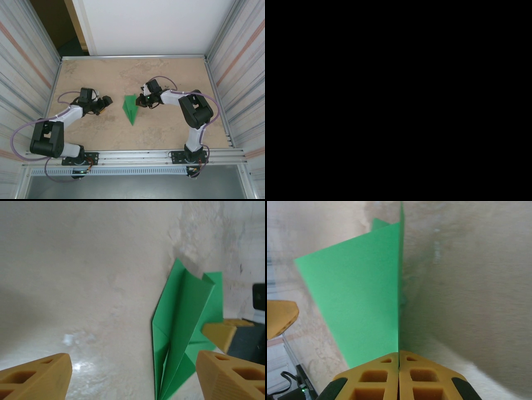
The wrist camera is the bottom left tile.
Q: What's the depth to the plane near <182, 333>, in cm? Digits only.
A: 19.3
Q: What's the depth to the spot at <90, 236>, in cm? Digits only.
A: 12.3
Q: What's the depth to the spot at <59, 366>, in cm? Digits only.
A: 8.2
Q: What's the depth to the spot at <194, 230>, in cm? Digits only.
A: 22.2
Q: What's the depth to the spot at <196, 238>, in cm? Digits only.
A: 22.9
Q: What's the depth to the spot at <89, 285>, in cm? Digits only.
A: 13.0
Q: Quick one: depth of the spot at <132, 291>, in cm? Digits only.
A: 16.3
